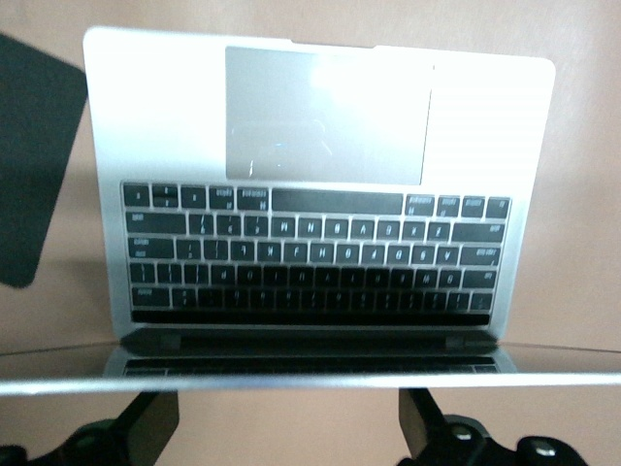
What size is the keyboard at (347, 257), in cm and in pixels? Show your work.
Real size ≈ 27.4 cm
Edge pixels: (126, 251), (500, 262)
Apparent size = sqrt((500 - 126)^2 + (262 - 251)^2) = 374 px
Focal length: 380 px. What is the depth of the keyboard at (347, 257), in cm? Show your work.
Distance = focal length * real size / apparent size = 380 * 27.4 / 374 = 27.8 cm
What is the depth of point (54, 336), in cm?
28.2
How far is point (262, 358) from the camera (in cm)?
27.9
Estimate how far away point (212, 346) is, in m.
0.285
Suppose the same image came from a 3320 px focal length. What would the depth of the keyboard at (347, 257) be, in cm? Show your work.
Distance = focal length * real size / apparent size = 3320 * 27.4 / 374 = 243.2 cm
